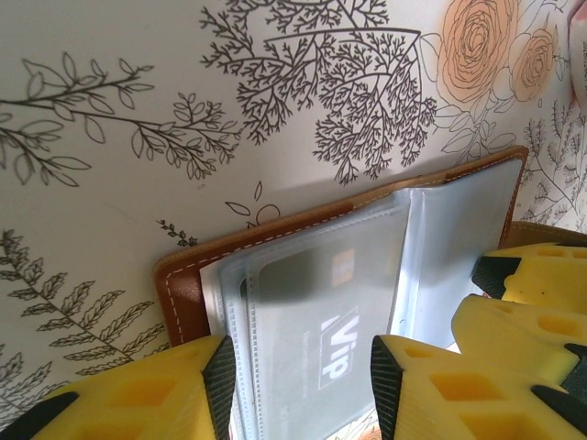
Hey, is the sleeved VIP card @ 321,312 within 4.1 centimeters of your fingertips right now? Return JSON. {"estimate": true}
